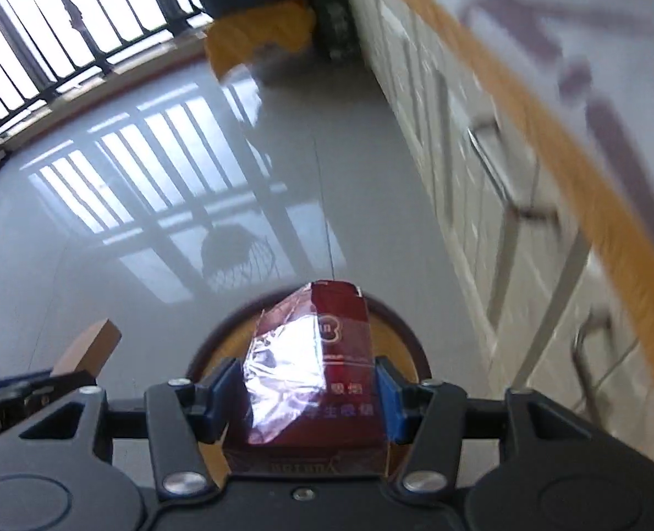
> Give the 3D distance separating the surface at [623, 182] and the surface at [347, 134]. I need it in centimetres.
96.2 cm
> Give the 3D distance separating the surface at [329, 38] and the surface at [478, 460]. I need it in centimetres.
120.7 cm
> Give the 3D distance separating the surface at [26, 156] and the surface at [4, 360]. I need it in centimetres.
137.4 cm
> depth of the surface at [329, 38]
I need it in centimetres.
115.6 cm
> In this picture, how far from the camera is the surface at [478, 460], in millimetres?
473 mm
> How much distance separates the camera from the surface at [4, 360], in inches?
33.2 in
